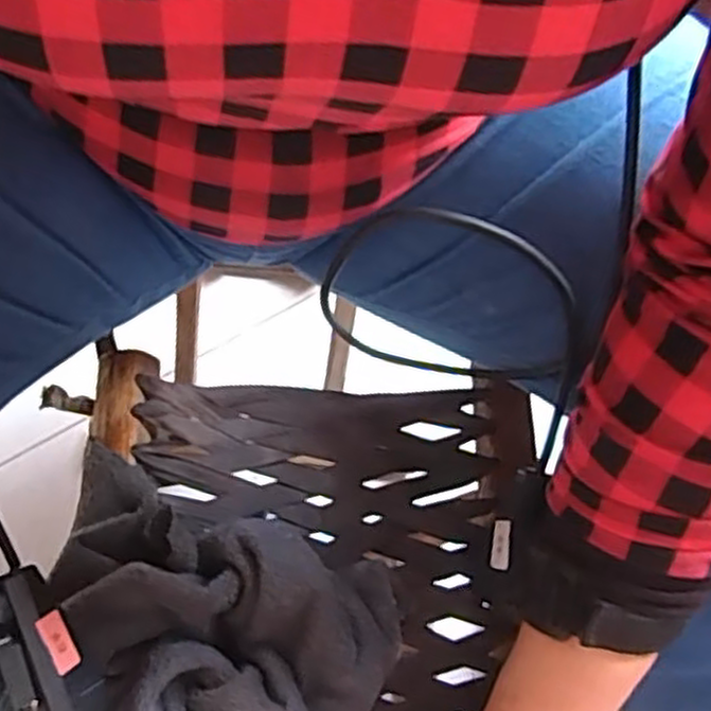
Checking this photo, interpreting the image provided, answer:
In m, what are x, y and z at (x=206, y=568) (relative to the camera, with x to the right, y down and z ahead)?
(-0.075, 0.106, 0.381)

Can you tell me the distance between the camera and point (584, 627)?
1.047 feet

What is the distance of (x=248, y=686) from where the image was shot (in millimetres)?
358

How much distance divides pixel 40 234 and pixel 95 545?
0.507ft

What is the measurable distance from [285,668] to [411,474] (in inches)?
5.44

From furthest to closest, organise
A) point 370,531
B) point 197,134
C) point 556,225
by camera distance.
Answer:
point 370,531
point 556,225
point 197,134

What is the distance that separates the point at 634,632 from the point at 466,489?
15.5cm

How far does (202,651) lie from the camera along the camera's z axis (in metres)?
0.356

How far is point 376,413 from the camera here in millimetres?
469

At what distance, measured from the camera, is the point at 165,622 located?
36.6 centimetres

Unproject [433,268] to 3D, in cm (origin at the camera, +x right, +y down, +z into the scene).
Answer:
(3.8, -4.1, 42.8)

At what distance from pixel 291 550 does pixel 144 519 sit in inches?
3.18

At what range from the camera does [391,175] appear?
0.388 m

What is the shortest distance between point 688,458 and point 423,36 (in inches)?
6.74

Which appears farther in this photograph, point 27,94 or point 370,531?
point 370,531

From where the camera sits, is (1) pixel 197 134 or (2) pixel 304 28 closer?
(2) pixel 304 28

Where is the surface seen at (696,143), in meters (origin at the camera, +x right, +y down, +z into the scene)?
(0.106, -0.064, 0.278)

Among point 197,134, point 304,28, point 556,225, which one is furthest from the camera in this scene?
point 556,225

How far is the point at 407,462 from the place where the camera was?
462 mm

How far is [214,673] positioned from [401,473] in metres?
0.159

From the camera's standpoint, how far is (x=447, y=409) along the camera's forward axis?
1.586 feet

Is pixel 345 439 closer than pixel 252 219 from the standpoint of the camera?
No

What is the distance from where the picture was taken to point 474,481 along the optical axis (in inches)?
18.30
